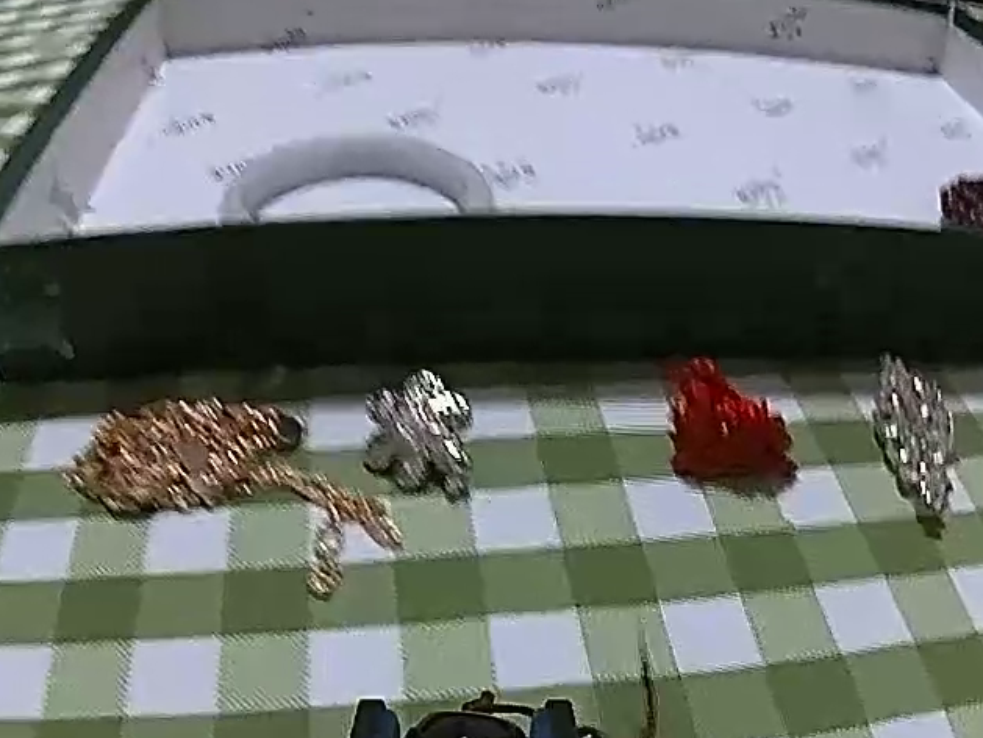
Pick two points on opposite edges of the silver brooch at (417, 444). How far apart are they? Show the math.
Actual size ≈ 2.3 cm
Endpoints: (416, 492), (420, 371)
Apparent size = √((420 - 416)² + (492 - 371)²) = 121 px
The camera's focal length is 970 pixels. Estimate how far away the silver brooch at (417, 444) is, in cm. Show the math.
Depth = focal length × actual size / apparent size = 970 × 2.3 / 121 = 18.4 cm
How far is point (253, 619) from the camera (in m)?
0.155
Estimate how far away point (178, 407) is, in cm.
18.2
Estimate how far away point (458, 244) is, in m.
0.179
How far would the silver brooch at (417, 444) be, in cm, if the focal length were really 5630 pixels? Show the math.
Depth = focal length × actual size / apparent size = 5630 × 2.3 / 121 = 107.0 cm
